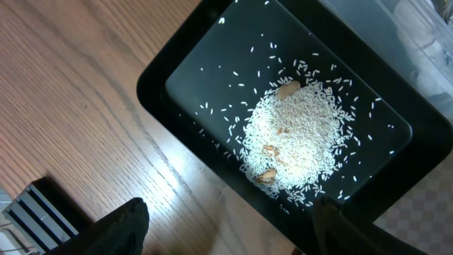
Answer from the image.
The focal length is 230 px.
the black tray seen at column 209, row 45 sideways correction: 20 mm left.
wrist cam up-down from the gripper axis to the black tray seen at column 209, row 45: 42 mm up.
TCP to the black tray seen at column 209, row 45 along tool axis: 202 mm.
